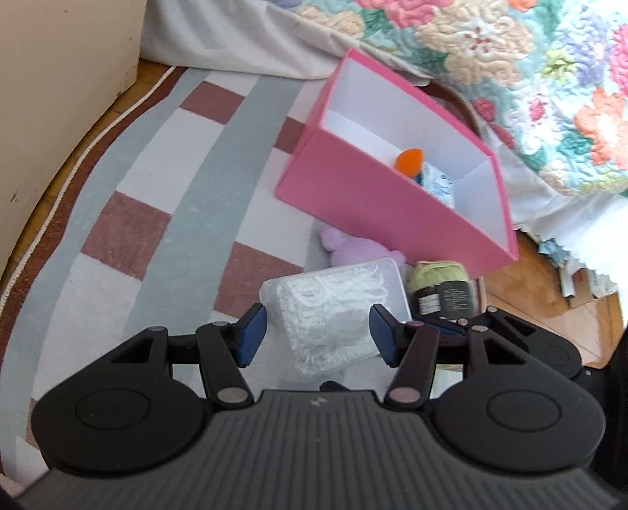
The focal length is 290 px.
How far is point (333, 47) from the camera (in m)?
0.367
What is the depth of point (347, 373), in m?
0.262
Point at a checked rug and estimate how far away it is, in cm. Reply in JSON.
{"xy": [157, 196], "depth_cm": 24.6}
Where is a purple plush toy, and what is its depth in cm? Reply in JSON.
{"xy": [353, 251], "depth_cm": 28.3}
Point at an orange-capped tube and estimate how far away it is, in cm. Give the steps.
Location: (408, 161)
Endpoints: (397, 156), (422, 166)
Span in the image = sqrt((422 - 397)**2 + (166 - 156)**2) = 27 px
True span ~ 3.9 cm
Distance from the camera = focal length * true span / span in the image = 290 * 3.9 / 27 = 41.9 cm
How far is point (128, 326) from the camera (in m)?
0.190
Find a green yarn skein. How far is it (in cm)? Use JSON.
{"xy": [440, 275], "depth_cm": 29.4}
